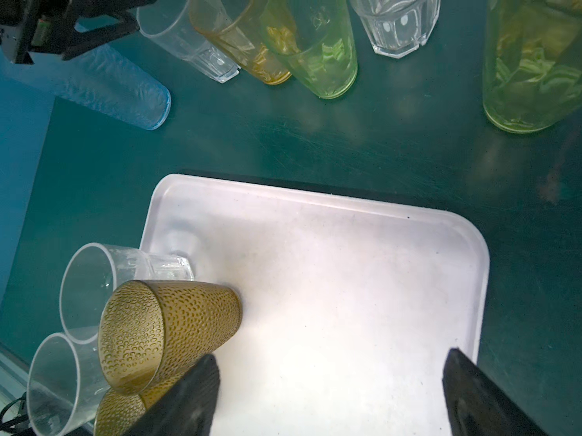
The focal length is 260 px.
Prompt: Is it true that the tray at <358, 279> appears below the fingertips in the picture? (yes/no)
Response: no

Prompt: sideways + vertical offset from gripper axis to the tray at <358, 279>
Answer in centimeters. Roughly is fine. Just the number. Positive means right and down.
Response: 3, 7

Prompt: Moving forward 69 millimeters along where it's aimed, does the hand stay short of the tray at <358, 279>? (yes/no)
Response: yes

